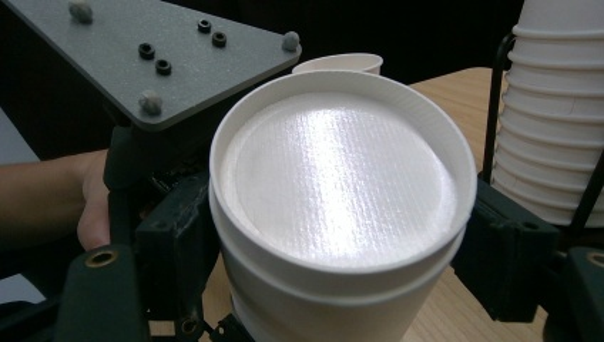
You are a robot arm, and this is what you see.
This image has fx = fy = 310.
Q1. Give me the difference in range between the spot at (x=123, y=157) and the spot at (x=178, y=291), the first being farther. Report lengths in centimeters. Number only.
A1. 5.4

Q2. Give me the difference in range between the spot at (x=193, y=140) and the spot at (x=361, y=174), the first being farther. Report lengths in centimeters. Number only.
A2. 3.9

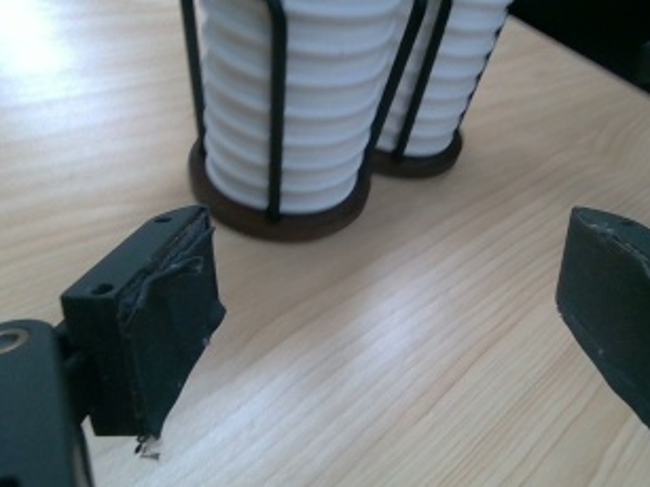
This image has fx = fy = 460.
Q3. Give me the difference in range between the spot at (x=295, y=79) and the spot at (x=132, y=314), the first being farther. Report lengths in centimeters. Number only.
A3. 11.8

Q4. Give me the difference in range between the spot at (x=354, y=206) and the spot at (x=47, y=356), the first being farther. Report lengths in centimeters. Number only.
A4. 19.9

